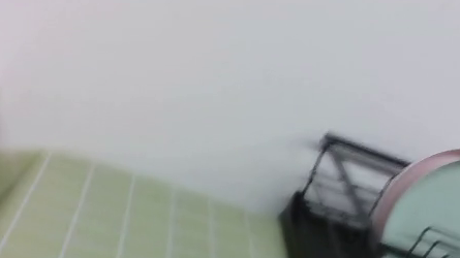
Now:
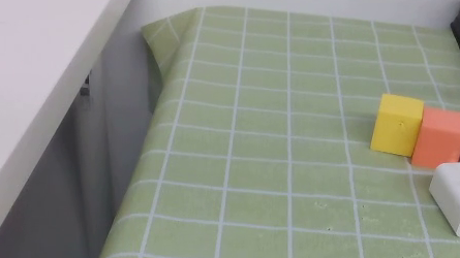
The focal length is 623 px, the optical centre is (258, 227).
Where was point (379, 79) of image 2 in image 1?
[207, 256]
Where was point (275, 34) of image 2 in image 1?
[117, 193]
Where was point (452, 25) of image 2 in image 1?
[279, 216]
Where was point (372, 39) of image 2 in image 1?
[207, 216]
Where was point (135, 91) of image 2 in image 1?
out of view
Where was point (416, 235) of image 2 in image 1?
out of view
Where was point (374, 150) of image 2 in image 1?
out of view
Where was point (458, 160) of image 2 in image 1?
out of view
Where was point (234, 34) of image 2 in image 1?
[75, 185]
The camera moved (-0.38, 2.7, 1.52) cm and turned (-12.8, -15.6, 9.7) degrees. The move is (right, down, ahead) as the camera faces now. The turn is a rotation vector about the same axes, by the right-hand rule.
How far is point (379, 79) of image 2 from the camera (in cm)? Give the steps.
Same point in image 1: (207, 256)
Lens distortion: small
With the camera's turn undone = (207, 256) rotated by (12.8, 15.6, -9.7) degrees = (372, 108)
Shift in y = 108 − 79 = 29 px
Pixels from centre = 108 − 227 = -119 px
Depth = (focal length × move down − pixels from centre × move ahead) ÷ shift = (623 × 2.7 − (-119) × 1.52) ÷ 29 = (1682.1 − (-180.88)) ÷ 29 = 1862.98 ÷ 29 = 64.2 cm
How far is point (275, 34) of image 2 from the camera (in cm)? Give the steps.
Same point in image 1: (117, 193)
Lens distortion: small
With the camera's turn undone = (117, 193) rotated by (12.8, 15.6, -9.7) degrees = (271, 62)
Shift in y = 62 − 34 = 28 px
Pixels from centre = 62 − 227 = -165 px
Depth = (focal length × move down − pixels from centre × move ahead) ÷ shift = (623 × 2.7 − (-165) × 1.52) ÷ 28 = (1682.1 − (-250.8)) ÷ 28 = 1932.9 ÷ 28 = 69.0 cm
